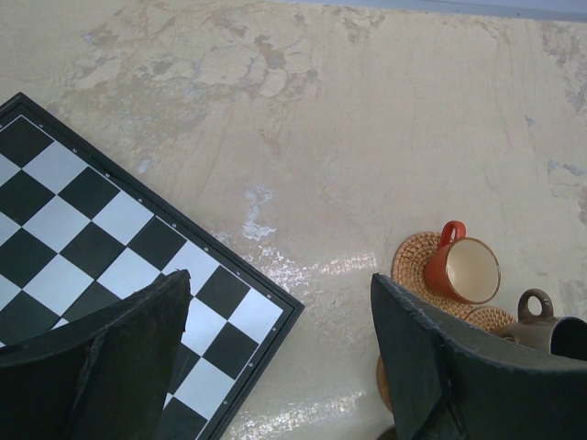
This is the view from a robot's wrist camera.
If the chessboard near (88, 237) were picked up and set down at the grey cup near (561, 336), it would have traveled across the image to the right.
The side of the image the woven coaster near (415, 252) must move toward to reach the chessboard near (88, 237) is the left.
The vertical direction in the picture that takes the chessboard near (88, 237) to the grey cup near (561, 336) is down.
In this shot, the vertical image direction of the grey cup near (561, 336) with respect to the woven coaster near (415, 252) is down.
